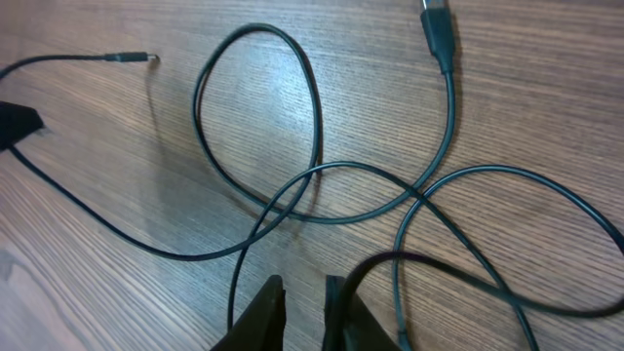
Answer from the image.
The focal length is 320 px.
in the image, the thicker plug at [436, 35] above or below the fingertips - Above
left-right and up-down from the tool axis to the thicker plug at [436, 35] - Right 6.9 cm and up 6.9 cm
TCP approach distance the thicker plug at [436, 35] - 11.7 cm
